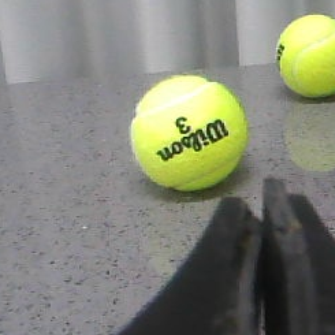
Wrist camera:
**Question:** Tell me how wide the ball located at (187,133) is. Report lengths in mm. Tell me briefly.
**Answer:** Probably around 67 mm.

